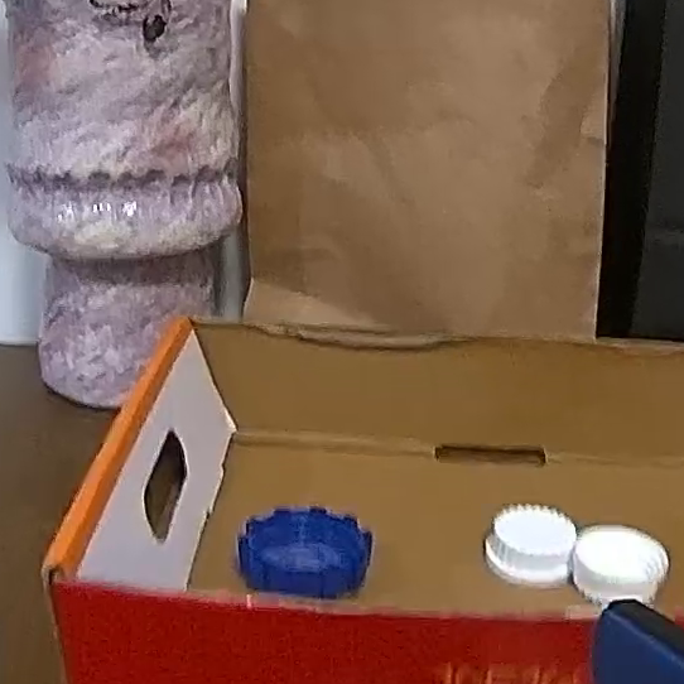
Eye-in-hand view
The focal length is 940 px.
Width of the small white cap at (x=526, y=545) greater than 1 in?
Yes.

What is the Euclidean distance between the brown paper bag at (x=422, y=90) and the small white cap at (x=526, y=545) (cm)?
25.2 cm.

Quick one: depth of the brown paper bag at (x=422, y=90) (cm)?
49.3 cm.

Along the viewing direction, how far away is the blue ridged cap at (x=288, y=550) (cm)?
37.3 cm.

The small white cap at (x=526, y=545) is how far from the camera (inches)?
15.3 in.

